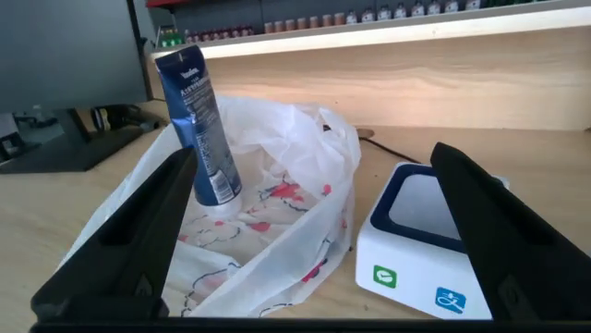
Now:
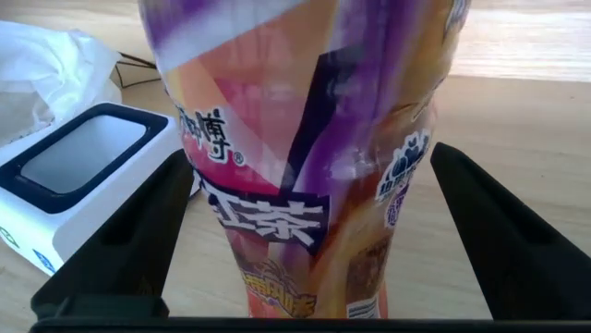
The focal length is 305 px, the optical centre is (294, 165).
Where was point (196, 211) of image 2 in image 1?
hidden
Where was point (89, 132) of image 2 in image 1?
[418, 189]
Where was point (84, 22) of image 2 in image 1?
[254, 94]
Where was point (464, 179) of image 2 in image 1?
on the gripper
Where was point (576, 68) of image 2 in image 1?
out of view
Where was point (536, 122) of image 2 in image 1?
out of view
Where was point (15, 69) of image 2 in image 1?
[248, 136]
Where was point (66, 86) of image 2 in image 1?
[297, 149]
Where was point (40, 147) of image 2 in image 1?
[388, 201]
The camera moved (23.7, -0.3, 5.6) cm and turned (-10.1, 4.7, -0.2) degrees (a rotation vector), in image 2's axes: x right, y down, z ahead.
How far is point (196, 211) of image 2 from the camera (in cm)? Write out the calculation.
In image 1: hidden, so can't triangulate
Estimated depth ≈ 23.7 cm
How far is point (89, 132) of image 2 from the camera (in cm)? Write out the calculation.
In image 1: (418, 189)
Lens distortion: small
Corrected for the turn = (418, 189) rotated by (10.1, -4.7, 0.2) degrees = (390, 136)
Parallax in x = 390 - 89 = 301 px
Pixels from centre = 390 - 294 = 96 px
Depth = (focal length * move right - pixels from centre * move ahead) / parallax = (305 * 23.7 - 96 * 5.6) / 301 = (7228.5 - 537.6) / 301 = 6690.9 / 301 = 22.2 cm
